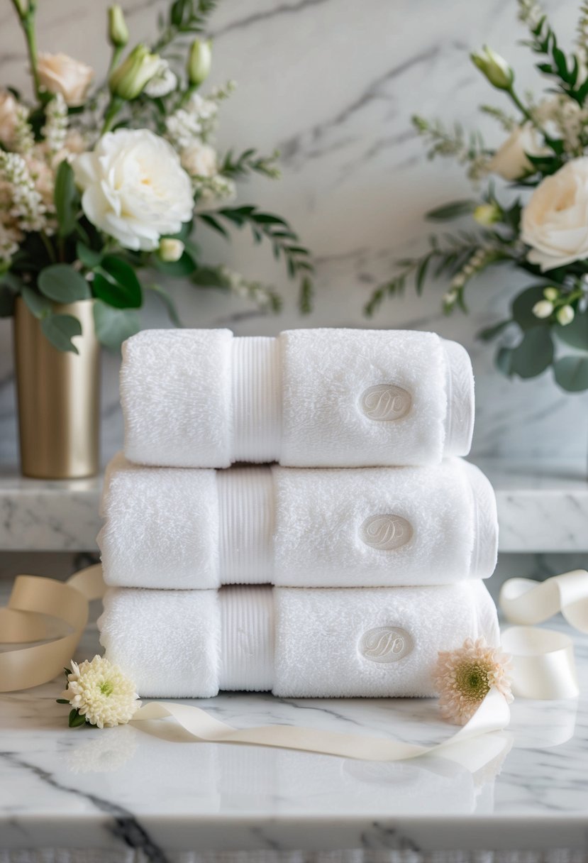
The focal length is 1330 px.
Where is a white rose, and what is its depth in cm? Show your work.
Location: (135, 188)
Edges: (98, 140), (171, 233)
Apparent size = sqrt((171 - 98)**2 + (233 - 140)**2) = 118 px
Real size ~ 10.8 cm
Depth = focal length * real size / apparent size = 1330 * 10.8 / 118 = 121.7 cm
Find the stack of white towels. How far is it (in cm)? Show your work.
Location: (295, 515)
Edges: (105, 563), (478, 470)
Apparent size = sqrt((478 - 105)**2 + (563 - 470)**2) = 384 px
Real size ~ 29.3 cm
Depth = focal length * real size / apparent size = 1330 * 29.3 / 384 = 101.5 cm
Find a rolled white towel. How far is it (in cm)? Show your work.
Location: (291, 637)
Edges: (102, 644), (495, 634)
Apparent size = sqrt((495 - 102)**2 + (644 - 634)**2) = 393 px
Real size ~ 30.1 cm
Depth = focal length * real size / apparent size = 1330 * 30.1 / 393 = 101.9 cm
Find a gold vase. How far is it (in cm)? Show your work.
Location: (57, 397)
Edges: (55, 306), (62, 478)
Apparent size = sqrt((62 - 55)**2 + (478 - 306)**2) = 172 px
Real size ~ 17.2 cm
Depth = focal length * real size / apparent size = 1330 * 17.2 / 172 = 133.0 cm
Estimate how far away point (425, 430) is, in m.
1.007
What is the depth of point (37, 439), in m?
1.326
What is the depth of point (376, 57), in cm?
140.6
